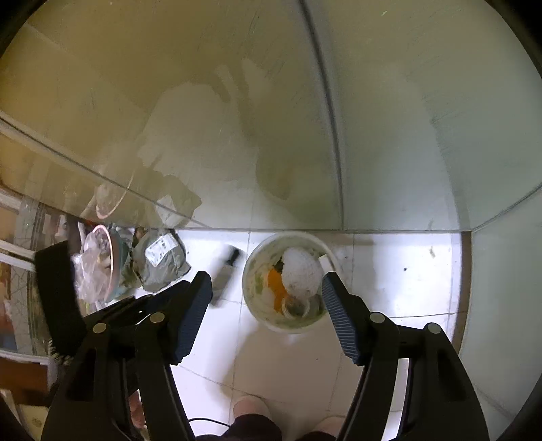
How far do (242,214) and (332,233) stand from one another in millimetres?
241

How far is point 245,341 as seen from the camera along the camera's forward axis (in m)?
0.52

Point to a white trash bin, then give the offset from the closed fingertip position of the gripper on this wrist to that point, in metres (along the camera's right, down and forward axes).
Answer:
(257, 305), offset (-0.016, 0.119, 0.248)

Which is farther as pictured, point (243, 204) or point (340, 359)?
point (340, 359)

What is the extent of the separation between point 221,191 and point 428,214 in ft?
1.15

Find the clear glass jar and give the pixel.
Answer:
(294, 307)

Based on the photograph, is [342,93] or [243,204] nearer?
[342,93]

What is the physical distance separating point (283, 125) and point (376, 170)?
10.8 cm

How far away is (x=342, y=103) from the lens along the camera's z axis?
0.11 meters

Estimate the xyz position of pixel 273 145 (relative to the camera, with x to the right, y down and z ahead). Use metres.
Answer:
(0.008, -0.067, 0.169)

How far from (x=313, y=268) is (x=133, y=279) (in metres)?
0.67

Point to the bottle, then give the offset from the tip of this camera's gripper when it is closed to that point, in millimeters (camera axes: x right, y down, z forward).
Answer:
(225, 273), offset (-119, 109, 468)

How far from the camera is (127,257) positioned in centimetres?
69.4

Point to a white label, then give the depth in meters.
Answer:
(160, 249), 0.641 meters

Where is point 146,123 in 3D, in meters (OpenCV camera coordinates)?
(-0.100, -0.085, 0.141)

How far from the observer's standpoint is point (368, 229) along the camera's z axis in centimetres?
42.9

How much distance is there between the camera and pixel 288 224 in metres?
0.45

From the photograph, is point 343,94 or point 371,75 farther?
point 343,94

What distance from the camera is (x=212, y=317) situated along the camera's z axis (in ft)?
1.89

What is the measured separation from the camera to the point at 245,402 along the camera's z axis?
0.45m

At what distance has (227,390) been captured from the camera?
1.621 feet
